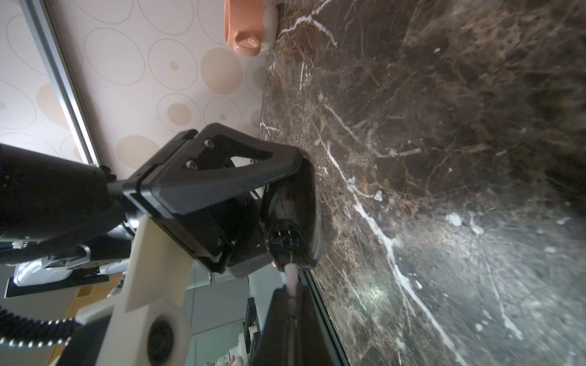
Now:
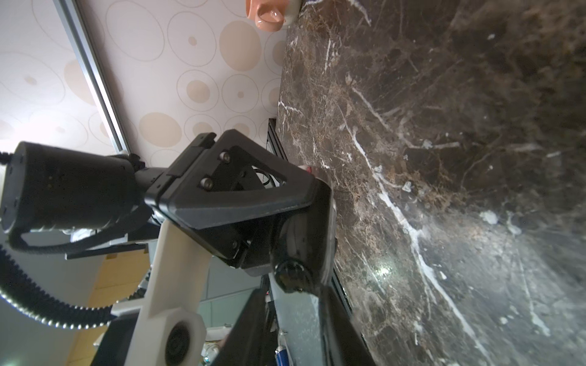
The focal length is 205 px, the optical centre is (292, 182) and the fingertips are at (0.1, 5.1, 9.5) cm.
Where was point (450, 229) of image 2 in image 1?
[421, 235]
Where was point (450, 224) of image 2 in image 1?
[420, 230]
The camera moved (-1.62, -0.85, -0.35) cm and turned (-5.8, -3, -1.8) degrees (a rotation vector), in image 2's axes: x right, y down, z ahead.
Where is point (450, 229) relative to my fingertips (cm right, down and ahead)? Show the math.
Match in image 1: (421, 235)
Lens distortion: small
Without the rotation = (421, 235) rotated by (5.8, 3, 1.8) degrees = (432, 219)
Shift in x = 432 − 450 = -18 px
Pixels from centre = 432 − 292 = 140 px
Depth = (focal length × move right − pixels from centre × move ahead) ÷ shift = (205 × (-1.62) − 140 × (-0.35)) ÷ (-18) = (-332.1 − (-49)) ÷ (-18) = -283.1 ÷ (-18) = 15.7 cm
Right of the camera ≈ 12.2 cm
Down from the camera ≈ 3.4 cm
Offset = (right, down, depth) − fingertips = (12.2, 3.4, 15.7) − (0.1, 5.1, 9.5) = (12.1, -1.7, 6.2) cm
If I closed now, would that point be between the fingertips? no
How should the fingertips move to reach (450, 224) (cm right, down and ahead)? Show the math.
Match in image 1: (420, 230)
Lens distortion: small
Without the rotation = (420, 230) rotated by (5.8, 3, 1.8) degrees = (431, 214)
Shift in x = 431 − 450 = -19 px
Pixels from centre = 431 − 292 = 139 px
Depth = (focal length × move right − pixels from centre × move ahead) ÷ shift = (205 × (-1.62) − 139 × (-0.35)) ÷ (-19) = (-332.1 − (-48.65)) ÷ (-19) = -283.45 ÷ (-19) = 14.9 cm
Right of the camera ≈ 11.5 cm
Down from the camera ≈ 2.9 cm
Offset = (right, down, depth) − fingertips = (11.5, 2.9, 14.9) − (0.1, 5.1, 9.5) = (11.4, -2.2, 5.4) cm
If I closed now, would that point be between the fingertips? no
